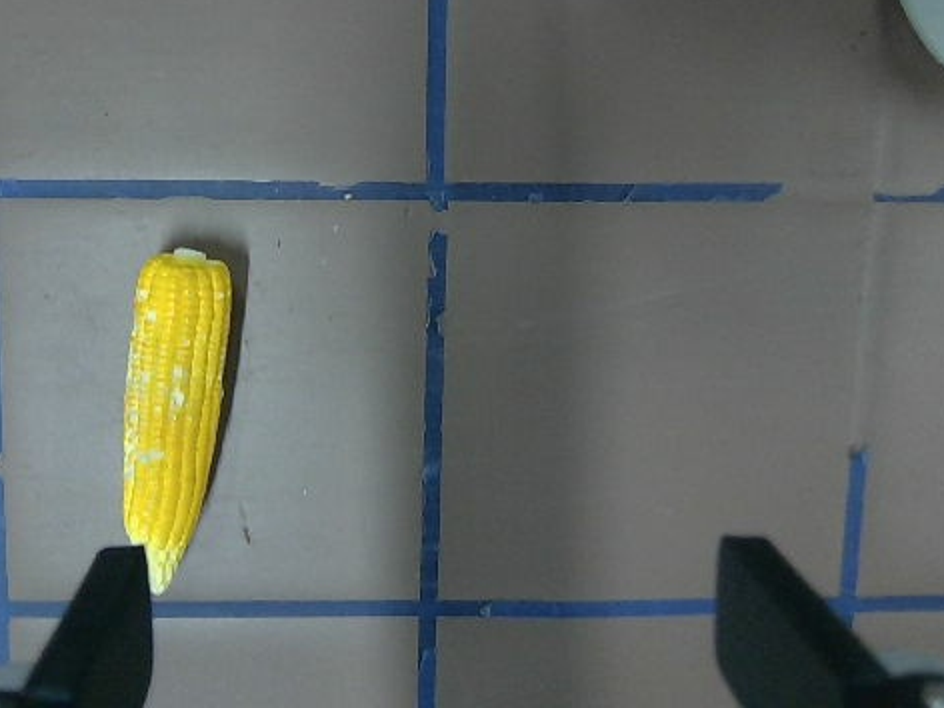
lateral correction for the corn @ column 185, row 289: Left.
measured depth of the corn: 451 mm.
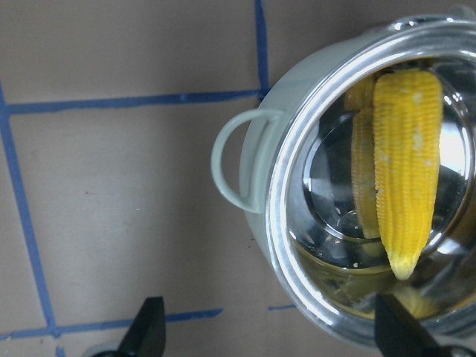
lateral correction for the corn @ column 407, row 94: Right.
measured depth of the corn @ column 407, row 94: 258 mm.
